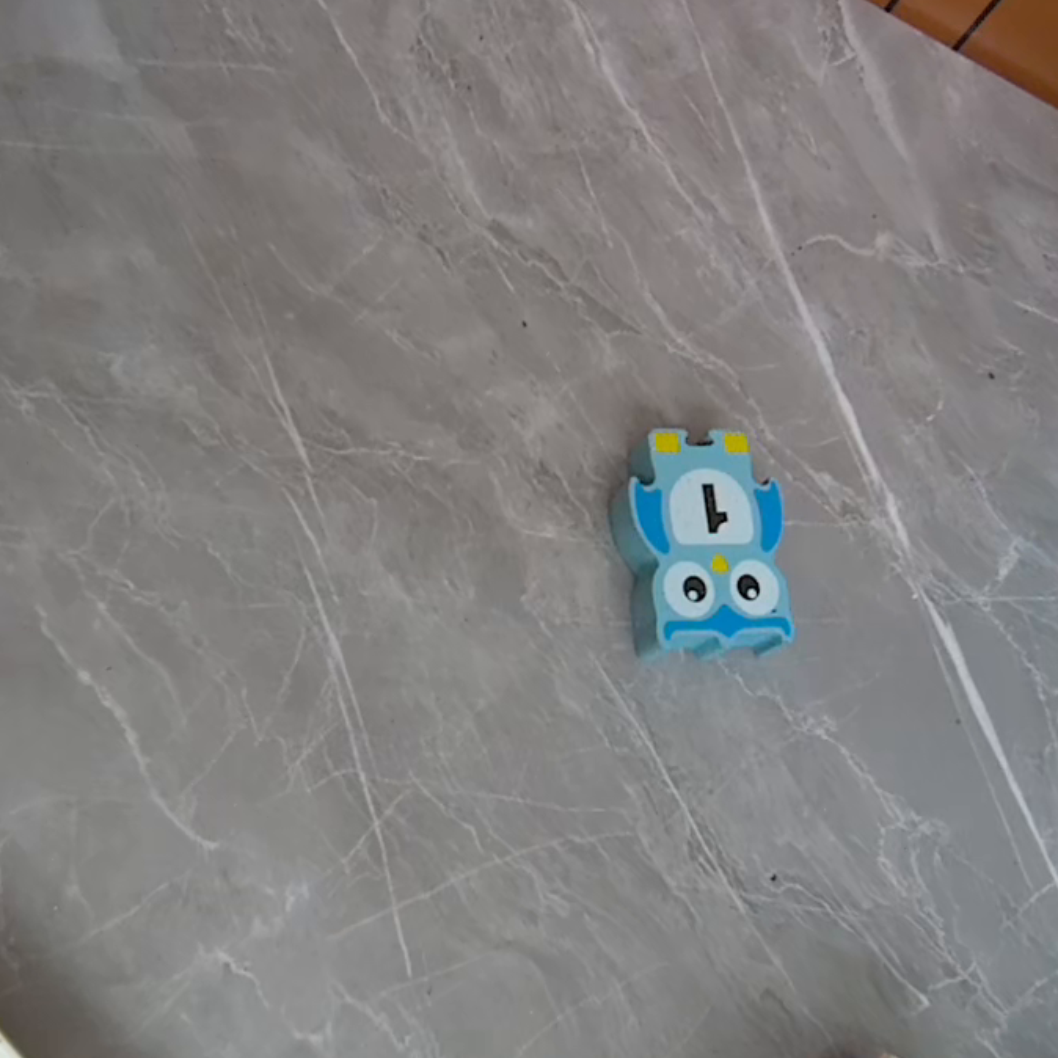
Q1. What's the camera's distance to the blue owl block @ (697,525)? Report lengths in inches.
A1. 13.4 in.

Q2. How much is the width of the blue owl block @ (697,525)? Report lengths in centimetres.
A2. 5.4 cm.

